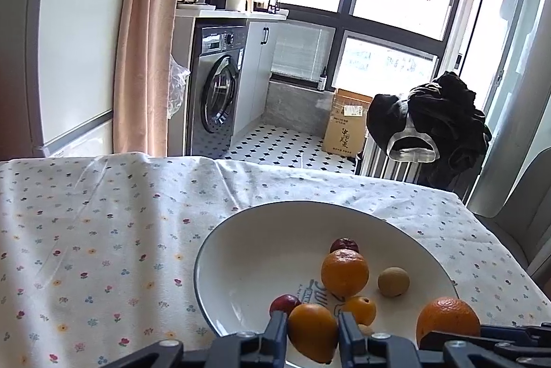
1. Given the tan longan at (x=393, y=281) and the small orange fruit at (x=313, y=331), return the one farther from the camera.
tan longan
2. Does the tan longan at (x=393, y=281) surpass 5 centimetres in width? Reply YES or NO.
NO
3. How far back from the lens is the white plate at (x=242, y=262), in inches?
11.1
